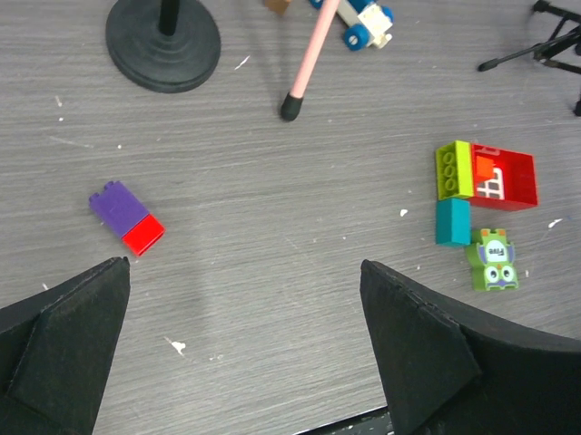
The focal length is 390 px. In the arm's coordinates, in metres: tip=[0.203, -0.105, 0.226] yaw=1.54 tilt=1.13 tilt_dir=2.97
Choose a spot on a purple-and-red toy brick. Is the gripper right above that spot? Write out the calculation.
Purple-and-red toy brick: at (123, 213)
Going straight down, the gripper lands at: (176, 293)
Offset right in the image ≈ -0.050 m
Offset up in the image ≈ 0.062 m
Image right, in the arm's axes = (cos(yaw), sin(yaw)) = (cos(1.54), sin(1.54)) = (0.031, 1.000)
Image up, in the arm's axes = (-sin(yaw), cos(yaw)) = (-1.000, 0.031)
Move = offset right × image right + offset up × image up = -0.050 × (0.031, 1.000) + 0.062 × (-1.000, 0.031) = (-0.064, -0.048) m
Goal = tip + move = (0.203, -0.105) + (-0.064, -0.048) = (0.139, -0.153) m
Distance to move = √((-0.064)² + (-0.048)²) = 0.080 m
Lined up (within 0.02 m)? 0.080 ≥ 0.02, so no
